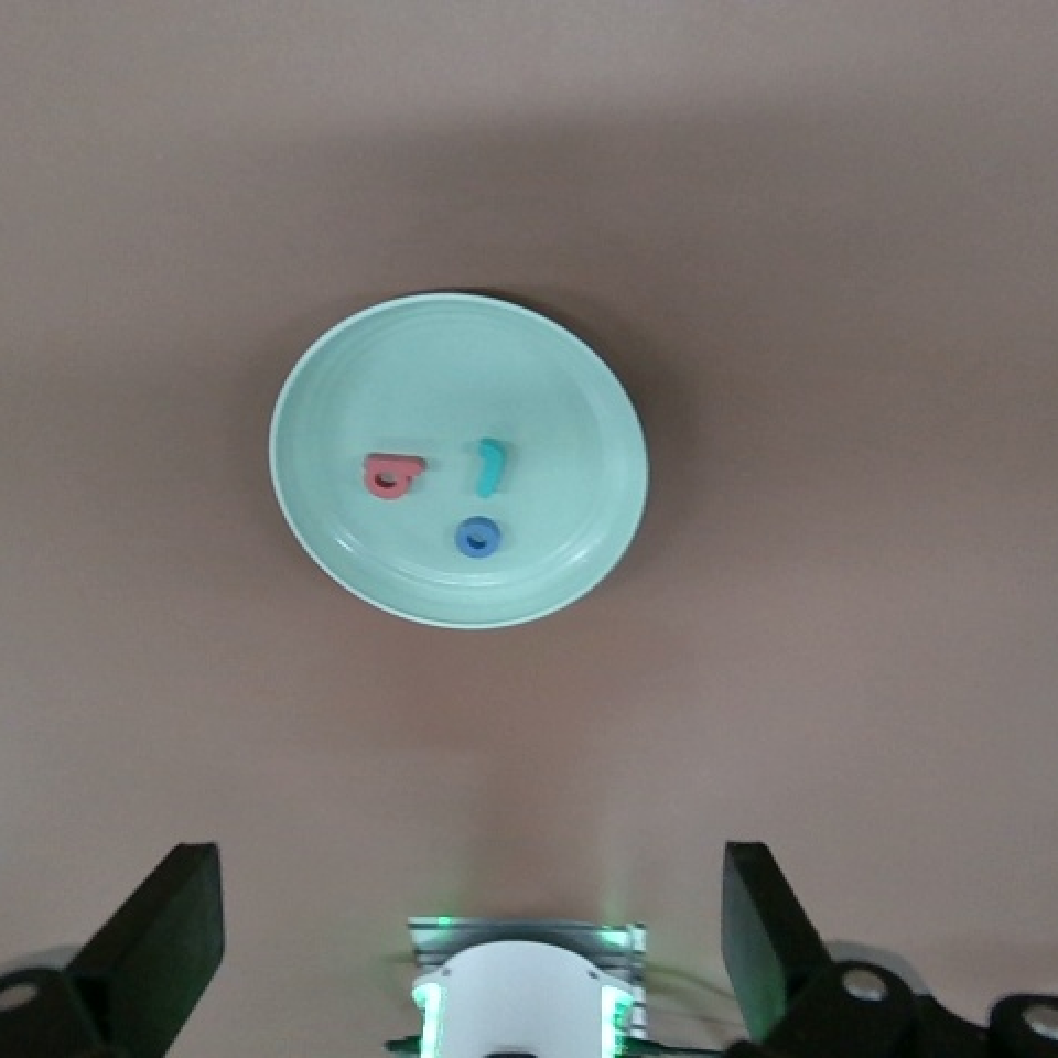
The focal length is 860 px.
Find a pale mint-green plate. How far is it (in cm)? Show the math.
Pixel: (426, 375)
Opposite edges: (270, 460), (644, 460)
Size in the image = 644 - 270 = 374 px
Real size: about 19.6 cm
Depth = focal length * real size / size in the image = 860 * 19.6 / 374 = 45.1 cm
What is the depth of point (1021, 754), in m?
0.57
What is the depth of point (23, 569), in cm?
52.4
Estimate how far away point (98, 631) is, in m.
0.55
